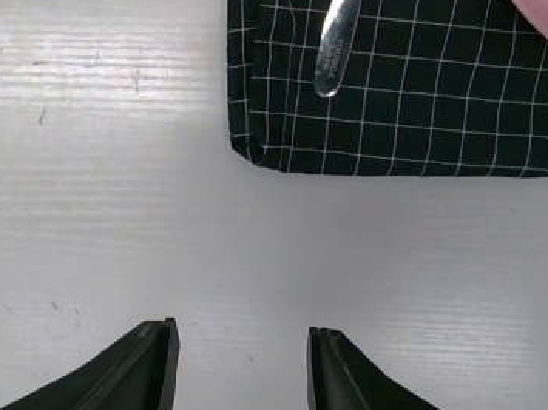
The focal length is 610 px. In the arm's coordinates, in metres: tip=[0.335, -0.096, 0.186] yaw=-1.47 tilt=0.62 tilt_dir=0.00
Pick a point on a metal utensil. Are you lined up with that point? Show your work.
Metal utensil: pixel (343, 14)
Where the gripper would land if lowered vertically: (227, 215)
Offset right in the picture ≈ 0.054 m
Offset up in the picture ≈ 0.097 m
Picture right, in the arm's axes = (cos(yaw), sin(yaw)) = (cos(-1.47), sin(-1.47)) = (0.101, -0.995)
Picture up, in the arm's axes = (-sin(yaw), cos(yaw)) = (0.995, 0.101)
Move = offset right × picture right + offset up × picture up = 0.054 × (0.101, -0.995) + 0.097 × (0.995, 0.101) = (0.102, -0.044) m
Target = tip + move = (0.335, -0.096) + (0.102, -0.044) = (0.437, -0.140) m
Distance to move = √(0.102² + (-0.044)²) = 0.111 m
Lined up (within 0.02 m)? 0.111 ≥ 0.02, so no
